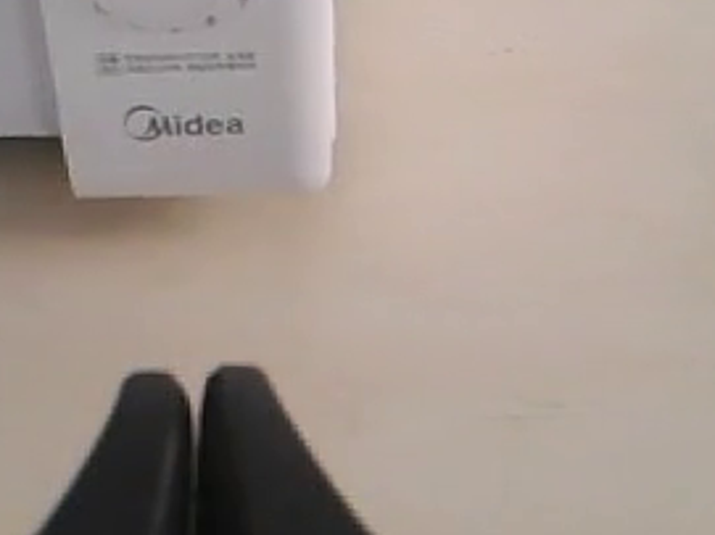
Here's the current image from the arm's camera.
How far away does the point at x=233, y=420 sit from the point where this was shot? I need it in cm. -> 11 centimetres
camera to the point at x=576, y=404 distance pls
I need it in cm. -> 36 centimetres
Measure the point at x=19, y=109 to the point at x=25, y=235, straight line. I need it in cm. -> 4 centimetres
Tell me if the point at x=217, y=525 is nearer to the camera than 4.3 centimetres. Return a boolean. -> False
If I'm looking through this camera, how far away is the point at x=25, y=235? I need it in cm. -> 41 centimetres
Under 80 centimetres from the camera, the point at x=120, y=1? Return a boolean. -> True
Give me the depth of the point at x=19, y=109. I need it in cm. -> 40 centimetres
